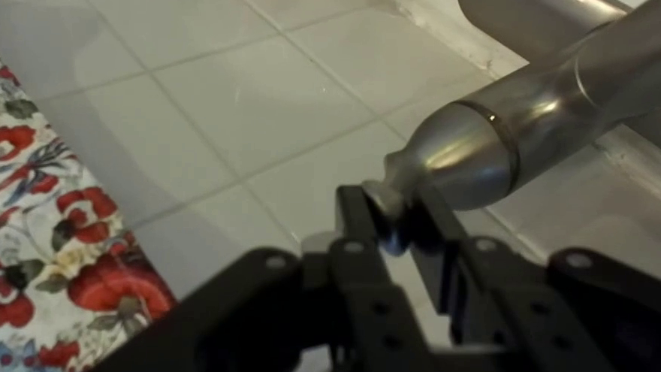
Question: distance from camera to point 579,258?
Answer: About 12.5 cm from the camera.

Question: Depth check: is point 375,301 in front of point 290,249 from the camera's point of view?
Answer: yes

Question: how far apart point 290,249 and point 433,69
Answer: About 20.1 cm.

Question: What's the camera's distance to point 634,31?
Answer: It's 17.5 cm away.

Question: Could you estimate how far point 593,134 is from the camera?
Answer: Around 26.0 cm.

Question: For point 258,290 and point 433,69, which is farther from the camera?
Answer: Point 433,69 is farther.

Question: Distance between point 593,134 and point 258,290 please
Answer: About 20.6 cm, straight-line.

Question: Measure how far point 375,301 and point 634,31 are from each other.
Answer: Around 13.2 cm, point to point.

